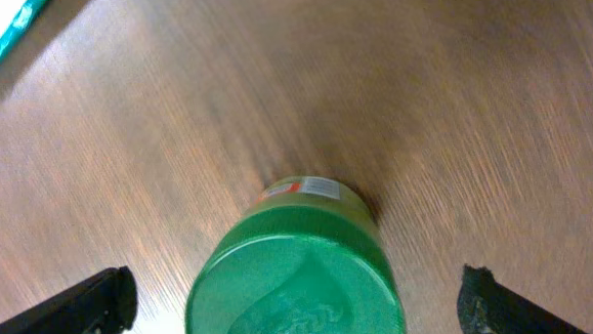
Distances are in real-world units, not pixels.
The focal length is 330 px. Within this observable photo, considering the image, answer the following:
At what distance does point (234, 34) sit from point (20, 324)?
14.3cm

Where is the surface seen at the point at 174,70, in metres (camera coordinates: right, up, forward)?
(-0.063, 0.050, 0.170)

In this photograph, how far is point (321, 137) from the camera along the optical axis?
0.17m

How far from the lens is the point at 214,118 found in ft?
0.57

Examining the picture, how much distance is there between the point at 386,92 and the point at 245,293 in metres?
0.11

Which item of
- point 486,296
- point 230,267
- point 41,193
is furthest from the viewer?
point 41,193

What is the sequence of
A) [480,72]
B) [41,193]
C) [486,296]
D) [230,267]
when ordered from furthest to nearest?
[41,193] > [480,72] > [230,267] > [486,296]

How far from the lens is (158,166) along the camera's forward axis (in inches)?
7.10

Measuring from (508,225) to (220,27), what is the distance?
17.5cm

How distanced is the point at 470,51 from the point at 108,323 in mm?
176

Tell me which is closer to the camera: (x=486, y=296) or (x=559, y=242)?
(x=486, y=296)

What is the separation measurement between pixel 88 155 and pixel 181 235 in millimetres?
69

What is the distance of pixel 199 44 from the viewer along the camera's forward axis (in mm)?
167

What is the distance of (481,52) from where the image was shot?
0.16 meters

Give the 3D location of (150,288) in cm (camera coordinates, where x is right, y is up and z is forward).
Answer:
(-8.7, -7.2, 19.4)

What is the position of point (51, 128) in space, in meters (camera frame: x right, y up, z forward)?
(-0.138, 0.022, 0.183)

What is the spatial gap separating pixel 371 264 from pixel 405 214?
0.08 meters

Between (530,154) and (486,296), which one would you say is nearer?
(486,296)

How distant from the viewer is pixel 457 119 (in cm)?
16.2

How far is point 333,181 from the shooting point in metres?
0.17

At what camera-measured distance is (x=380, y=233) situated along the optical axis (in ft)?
0.57

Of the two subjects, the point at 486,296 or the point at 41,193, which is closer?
the point at 486,296

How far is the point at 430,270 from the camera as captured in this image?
0.18 metres
